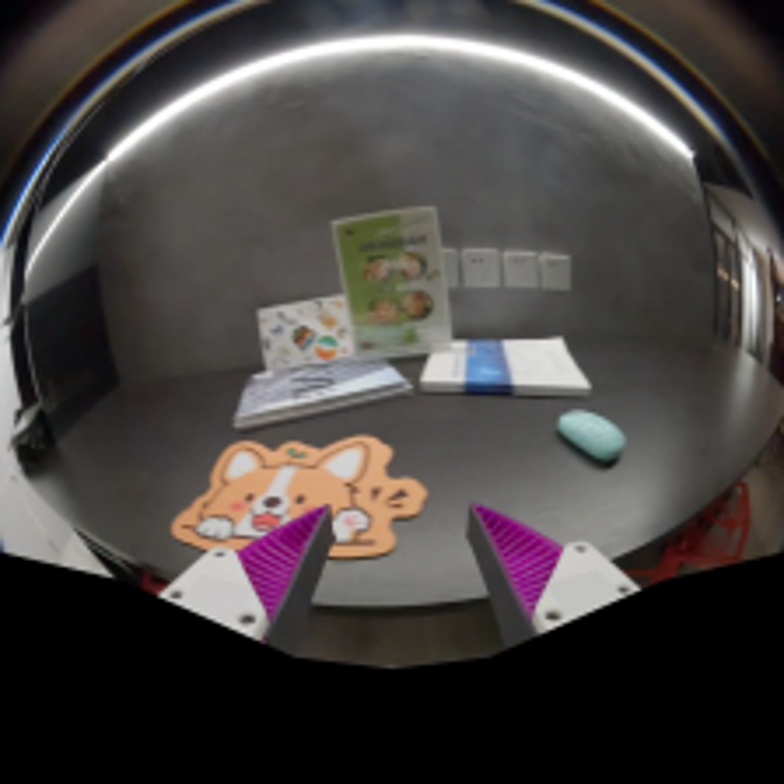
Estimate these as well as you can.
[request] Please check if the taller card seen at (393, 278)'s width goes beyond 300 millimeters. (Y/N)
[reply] N
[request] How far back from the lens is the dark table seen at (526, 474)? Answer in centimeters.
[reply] about 31.1 centimeters
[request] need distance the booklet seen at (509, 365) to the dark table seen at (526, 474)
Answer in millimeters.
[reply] about 275 millimeters
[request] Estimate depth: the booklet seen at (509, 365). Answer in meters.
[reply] about 0.538 meters
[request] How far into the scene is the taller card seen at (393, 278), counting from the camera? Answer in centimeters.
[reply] about 59.4 centimeters
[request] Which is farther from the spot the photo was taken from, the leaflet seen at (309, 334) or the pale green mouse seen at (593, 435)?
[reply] the leaflet
